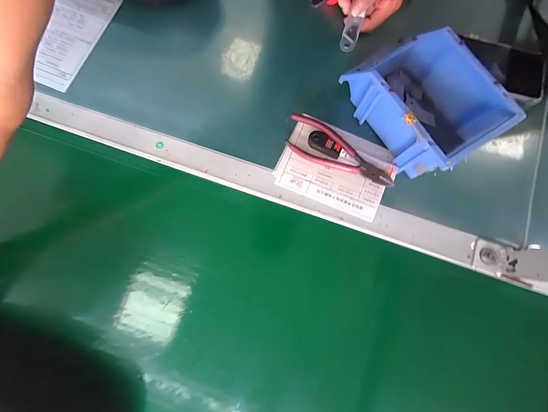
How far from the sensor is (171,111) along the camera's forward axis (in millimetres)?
490

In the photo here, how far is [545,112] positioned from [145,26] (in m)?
0.660

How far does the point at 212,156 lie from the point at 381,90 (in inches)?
9.13

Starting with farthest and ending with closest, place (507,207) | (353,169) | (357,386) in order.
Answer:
(357,386) > (507,207) > (353,169)

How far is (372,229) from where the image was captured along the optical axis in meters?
0.325

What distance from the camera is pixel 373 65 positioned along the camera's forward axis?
32.2 centimetres

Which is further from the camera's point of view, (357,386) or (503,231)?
(357,386)

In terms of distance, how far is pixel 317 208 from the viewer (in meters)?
0.330

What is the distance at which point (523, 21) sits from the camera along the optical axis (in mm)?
387

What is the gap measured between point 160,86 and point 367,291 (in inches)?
27.76

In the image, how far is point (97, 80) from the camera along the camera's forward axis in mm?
403

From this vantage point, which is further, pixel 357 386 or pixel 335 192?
pixel 357 386

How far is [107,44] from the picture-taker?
0.401 metres

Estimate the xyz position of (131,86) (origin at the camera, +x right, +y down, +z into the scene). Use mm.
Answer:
(-264, -221, 443)

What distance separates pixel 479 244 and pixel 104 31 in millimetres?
651

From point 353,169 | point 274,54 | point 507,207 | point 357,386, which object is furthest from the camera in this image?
point 357,386

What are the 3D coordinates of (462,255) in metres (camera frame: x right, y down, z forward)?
(0.254, 0.067, 0.323)

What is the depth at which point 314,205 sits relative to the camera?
0.330 m

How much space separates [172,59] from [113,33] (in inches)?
3.81

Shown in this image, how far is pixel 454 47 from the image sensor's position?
0.962 ft

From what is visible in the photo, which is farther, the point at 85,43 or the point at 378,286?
the point at 378,286

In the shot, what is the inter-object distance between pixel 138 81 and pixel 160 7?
0.438ft

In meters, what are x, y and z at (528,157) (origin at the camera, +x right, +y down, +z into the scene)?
(0.377, -0.072, 0.355)
